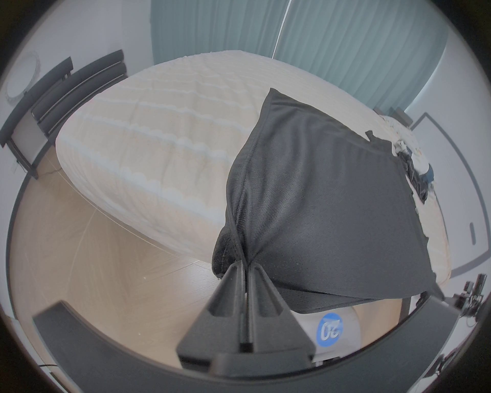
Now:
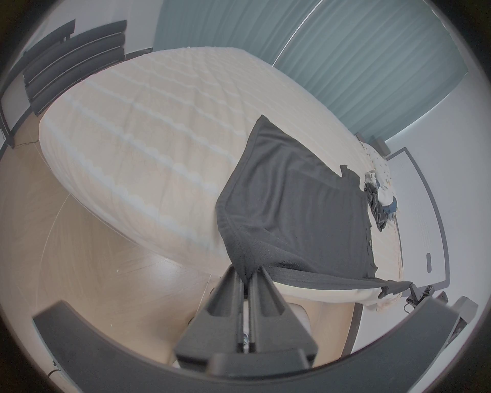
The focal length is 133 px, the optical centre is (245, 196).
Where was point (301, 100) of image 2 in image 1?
[308, 80]
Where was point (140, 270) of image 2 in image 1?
[167, 276]
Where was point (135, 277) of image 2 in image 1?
[162, 284]
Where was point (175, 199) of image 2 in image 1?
[178, 169]
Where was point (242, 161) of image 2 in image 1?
[253, 128]
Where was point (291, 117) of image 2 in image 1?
[301, 93]
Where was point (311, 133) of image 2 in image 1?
[325, 104]
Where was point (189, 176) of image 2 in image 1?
[194, 147]
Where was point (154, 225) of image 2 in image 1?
[157, 201]
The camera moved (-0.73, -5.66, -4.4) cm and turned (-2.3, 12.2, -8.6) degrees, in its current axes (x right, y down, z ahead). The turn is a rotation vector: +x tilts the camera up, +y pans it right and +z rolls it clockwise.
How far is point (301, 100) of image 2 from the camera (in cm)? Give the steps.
In image 1: (308, 80)
Lens distortion: too large to triangulate
Depth by eye ~ 65.3 cm
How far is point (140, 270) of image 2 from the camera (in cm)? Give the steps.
In image 1: (167, 276)
Lens distortion: too large to triangulate
Depth by eye ~ 40.4 cm
